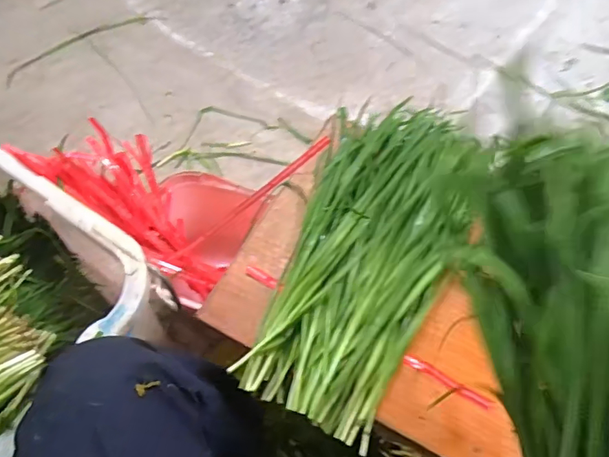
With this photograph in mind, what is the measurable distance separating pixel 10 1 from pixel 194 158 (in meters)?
0.73

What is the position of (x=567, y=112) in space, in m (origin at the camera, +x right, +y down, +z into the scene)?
(0.593, -0.263, 1.118)

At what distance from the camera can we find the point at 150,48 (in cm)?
121.9

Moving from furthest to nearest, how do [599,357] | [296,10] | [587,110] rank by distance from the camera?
[296,10] > [587,110] > [599,357]

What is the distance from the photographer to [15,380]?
0.54 meters

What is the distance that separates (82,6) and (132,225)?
3.034 ft

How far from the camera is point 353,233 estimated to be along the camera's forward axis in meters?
0.59

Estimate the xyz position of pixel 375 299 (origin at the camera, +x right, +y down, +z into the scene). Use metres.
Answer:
(0.081, 0.080, 0.554)

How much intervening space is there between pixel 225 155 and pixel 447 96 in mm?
543

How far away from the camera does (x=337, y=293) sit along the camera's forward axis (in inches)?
21.73

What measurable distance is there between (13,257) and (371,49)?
973 millimetres

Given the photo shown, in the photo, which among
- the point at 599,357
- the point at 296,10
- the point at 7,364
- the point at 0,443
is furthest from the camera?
the point at 296,10

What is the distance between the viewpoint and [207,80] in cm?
115.6

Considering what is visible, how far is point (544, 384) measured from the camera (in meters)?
0.28

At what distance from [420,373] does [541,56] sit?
40.93 inches

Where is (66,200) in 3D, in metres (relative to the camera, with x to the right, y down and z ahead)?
(-0.275, -0.033, 0.558)

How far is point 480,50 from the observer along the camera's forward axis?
125.9cm

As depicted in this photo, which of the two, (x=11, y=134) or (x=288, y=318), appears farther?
(x=11, y=134)

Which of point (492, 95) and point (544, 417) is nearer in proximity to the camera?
point (544, 417)

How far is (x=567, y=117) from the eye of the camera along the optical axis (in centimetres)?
110.4

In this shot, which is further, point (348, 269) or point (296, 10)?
point (296, 10)

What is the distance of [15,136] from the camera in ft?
3.26

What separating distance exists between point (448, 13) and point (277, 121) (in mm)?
615
